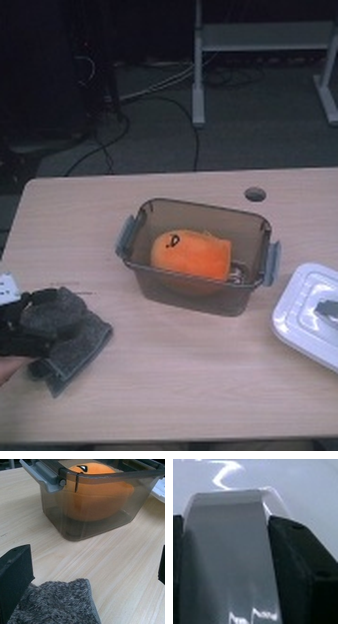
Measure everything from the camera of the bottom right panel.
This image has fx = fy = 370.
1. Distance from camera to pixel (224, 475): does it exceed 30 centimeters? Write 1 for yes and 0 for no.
0
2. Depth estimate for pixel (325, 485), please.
It's 17.9 centimeters away.
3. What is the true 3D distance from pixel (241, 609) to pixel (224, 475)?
It's about 9.8 centimeters.
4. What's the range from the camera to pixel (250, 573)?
Roughly 8.7 centimeters from the viewpoint.
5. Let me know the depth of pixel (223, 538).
Roughly 9.3 centimeters.
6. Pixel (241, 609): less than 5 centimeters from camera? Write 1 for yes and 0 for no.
0
